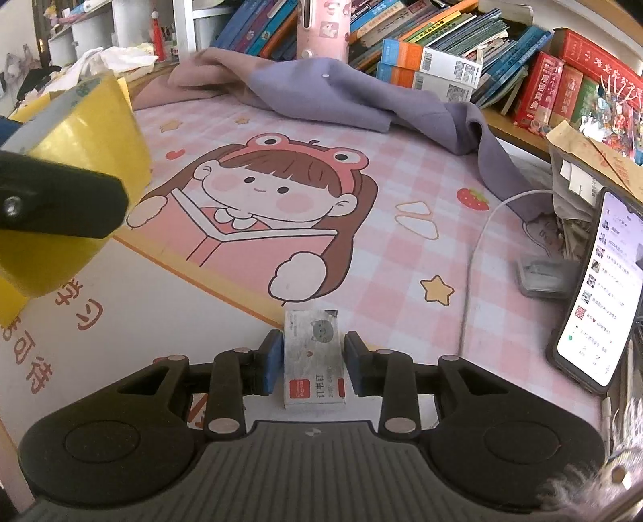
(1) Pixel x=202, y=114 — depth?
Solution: 378 mm
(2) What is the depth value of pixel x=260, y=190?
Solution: 256 mm
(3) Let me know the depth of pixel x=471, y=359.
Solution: 158 mm
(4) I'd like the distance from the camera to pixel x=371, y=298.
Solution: 187 mm
